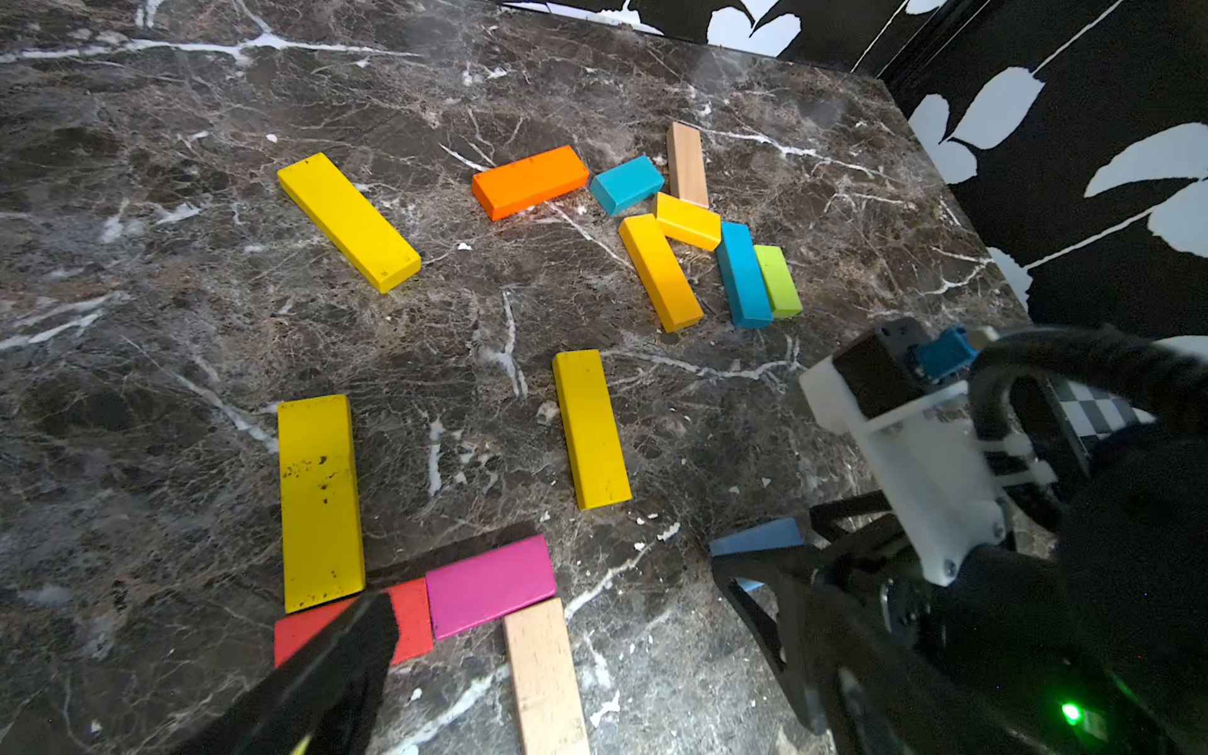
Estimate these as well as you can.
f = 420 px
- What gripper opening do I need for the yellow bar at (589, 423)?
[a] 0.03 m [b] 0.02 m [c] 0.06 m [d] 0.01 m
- a
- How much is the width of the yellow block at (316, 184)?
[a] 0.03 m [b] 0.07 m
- a
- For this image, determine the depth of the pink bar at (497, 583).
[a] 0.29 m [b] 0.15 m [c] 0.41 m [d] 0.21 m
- d
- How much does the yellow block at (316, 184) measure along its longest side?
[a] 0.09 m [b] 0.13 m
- a
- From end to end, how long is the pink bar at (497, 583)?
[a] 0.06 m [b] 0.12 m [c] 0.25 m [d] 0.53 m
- a
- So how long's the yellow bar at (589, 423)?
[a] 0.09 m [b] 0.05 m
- a
